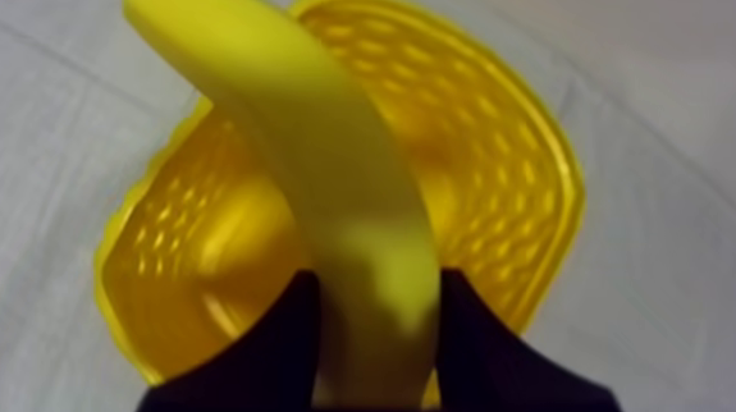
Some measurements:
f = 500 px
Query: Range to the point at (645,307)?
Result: 359 millimetres
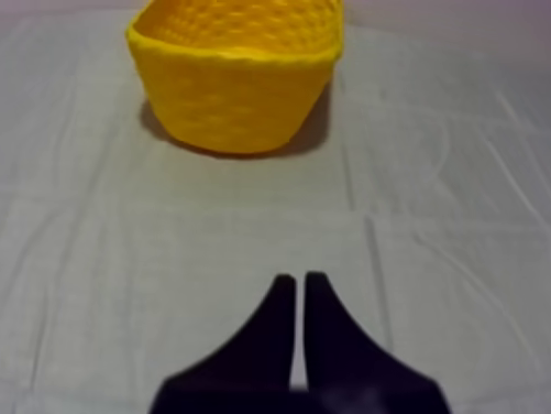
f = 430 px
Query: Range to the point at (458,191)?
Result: 377 millimetres
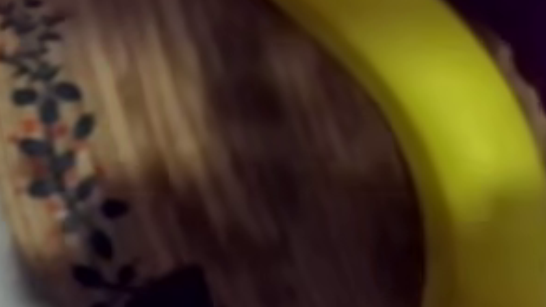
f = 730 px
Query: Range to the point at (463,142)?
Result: 155 millimetres
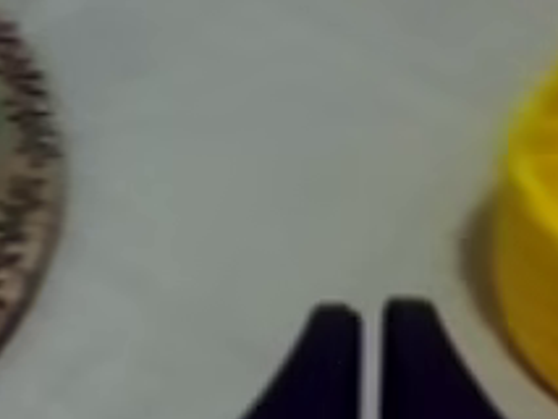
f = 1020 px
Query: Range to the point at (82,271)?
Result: 434 millimetres
